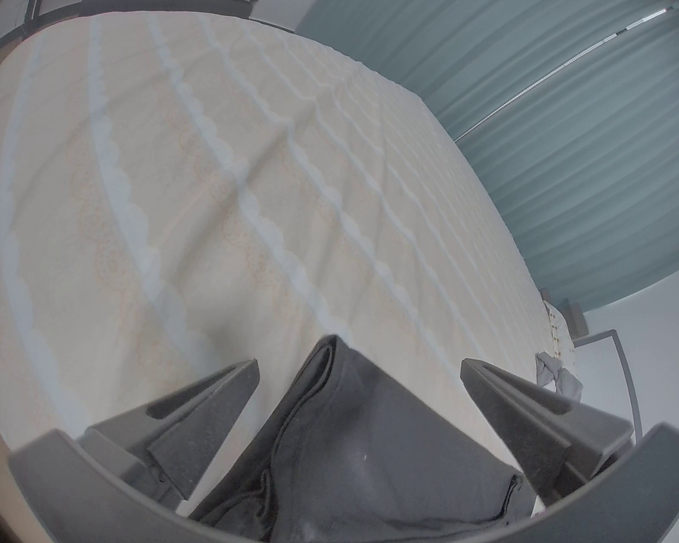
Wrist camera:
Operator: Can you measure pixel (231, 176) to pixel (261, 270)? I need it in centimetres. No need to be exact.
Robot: ~7 centimetres
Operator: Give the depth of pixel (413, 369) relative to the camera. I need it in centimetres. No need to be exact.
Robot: ~18 centimetres
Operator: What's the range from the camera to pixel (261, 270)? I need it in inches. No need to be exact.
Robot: ~5 inches
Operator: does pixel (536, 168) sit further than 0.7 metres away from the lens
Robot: yep
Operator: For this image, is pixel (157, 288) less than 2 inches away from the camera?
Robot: nope
